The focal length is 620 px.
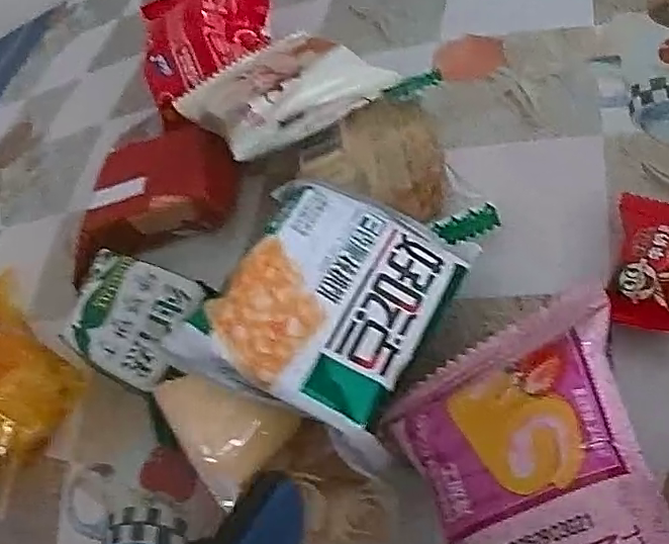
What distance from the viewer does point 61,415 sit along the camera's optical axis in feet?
0.762

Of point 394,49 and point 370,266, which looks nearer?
point 370,266

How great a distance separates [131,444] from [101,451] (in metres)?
0.017

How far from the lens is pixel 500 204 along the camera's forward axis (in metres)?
0.198

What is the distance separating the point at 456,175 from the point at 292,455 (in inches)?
4.26

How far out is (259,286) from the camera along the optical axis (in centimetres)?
15.5

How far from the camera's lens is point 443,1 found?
27.1 cm

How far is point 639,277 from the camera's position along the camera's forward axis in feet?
0.487

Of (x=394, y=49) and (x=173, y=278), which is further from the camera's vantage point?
(x=394, y=49)

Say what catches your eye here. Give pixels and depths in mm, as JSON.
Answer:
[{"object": "pink swiss roll packet", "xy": [573, 532], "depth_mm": 106}, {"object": "small red candy", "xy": [659, 264], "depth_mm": 147}, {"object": "red packet", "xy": [209, 21], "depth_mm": 259}, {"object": "red box", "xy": [164, 193], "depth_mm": 236}]

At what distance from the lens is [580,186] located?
188mm

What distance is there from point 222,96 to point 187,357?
0.380 ft

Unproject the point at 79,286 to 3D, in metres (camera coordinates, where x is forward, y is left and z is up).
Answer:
(0.257, 0.114, -0.005)

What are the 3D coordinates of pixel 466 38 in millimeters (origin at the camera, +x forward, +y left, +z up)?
(249, -52, 100)

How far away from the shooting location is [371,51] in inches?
10.63

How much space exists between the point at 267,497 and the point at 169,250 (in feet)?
0.577

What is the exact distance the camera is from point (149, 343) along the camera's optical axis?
0.200 metres

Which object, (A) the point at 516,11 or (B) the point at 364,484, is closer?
(B) the point at 364,484
